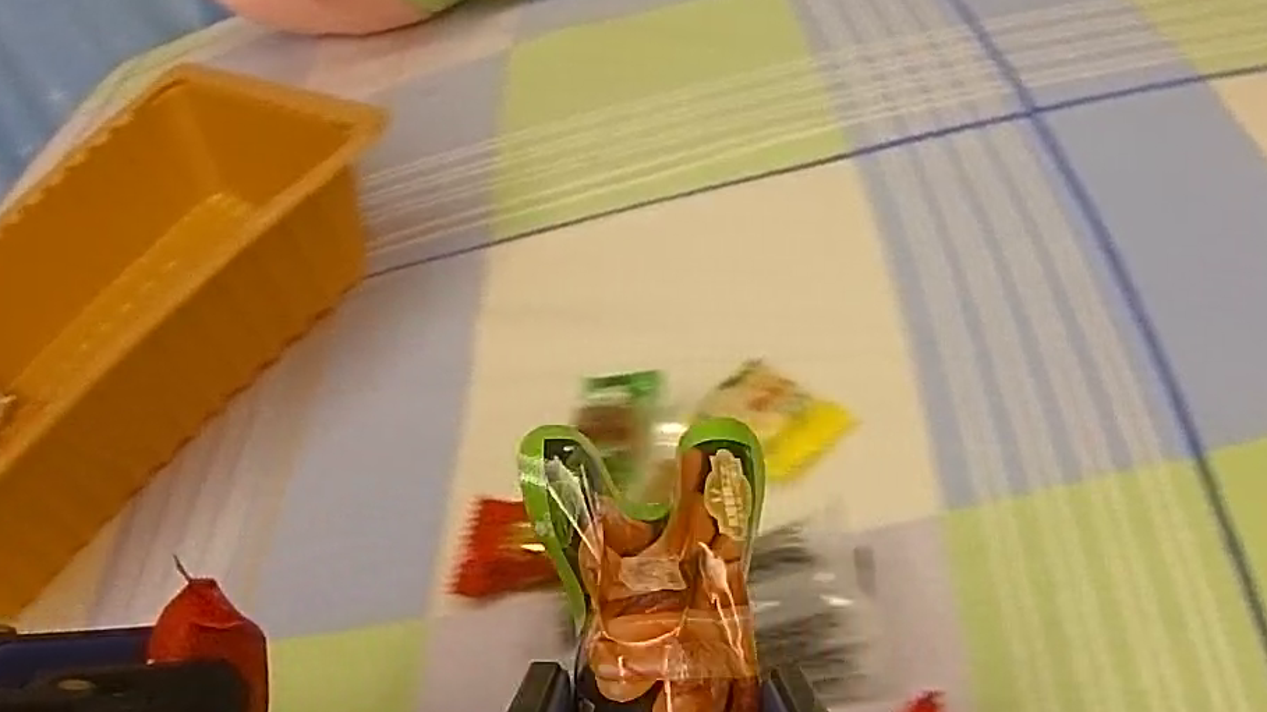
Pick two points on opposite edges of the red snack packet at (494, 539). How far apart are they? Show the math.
True span ≈ 2.8 cm
Edges: (486, 498), (506, 593)
Apparent span = sqrt((506 - 486)^2 + (593 - 498)^2) = 97 px
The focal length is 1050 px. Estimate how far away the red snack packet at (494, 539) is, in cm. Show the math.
Distance = focal length * true span / apparent span = 1050 * 2.8 / 97 = 30.3 cm
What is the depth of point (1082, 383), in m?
0.281
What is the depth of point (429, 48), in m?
0.559
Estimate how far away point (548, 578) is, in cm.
28.2
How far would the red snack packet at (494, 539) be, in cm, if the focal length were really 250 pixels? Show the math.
Distance = focal length * true span / apparent span = 250 * 2.8 / 97 = 7.2 cm
